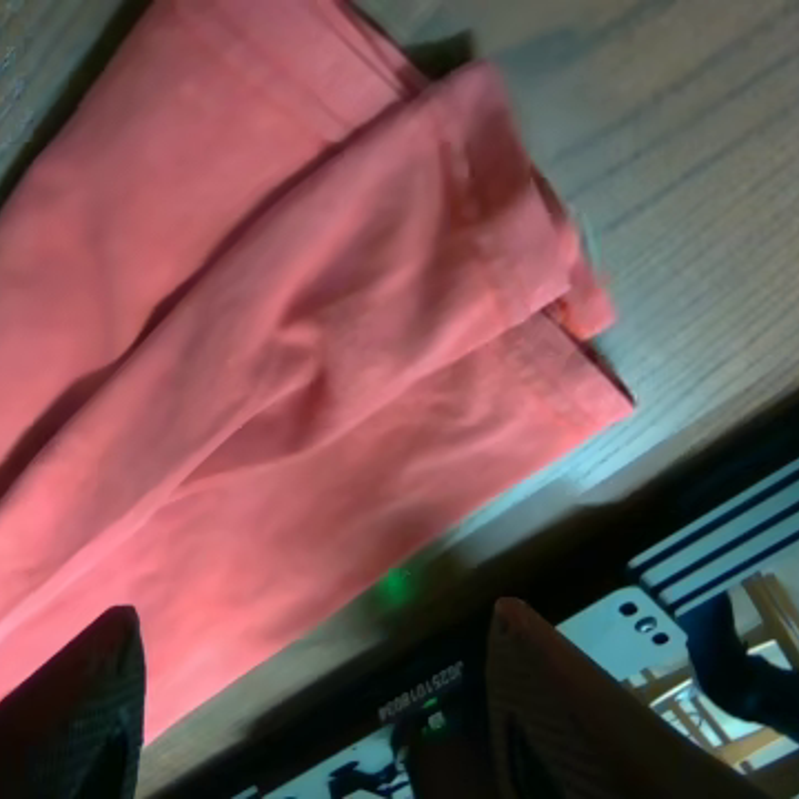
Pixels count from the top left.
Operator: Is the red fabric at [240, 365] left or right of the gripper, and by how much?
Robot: Left 0.7 inches
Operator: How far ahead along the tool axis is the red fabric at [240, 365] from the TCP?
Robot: ~3.8 inches
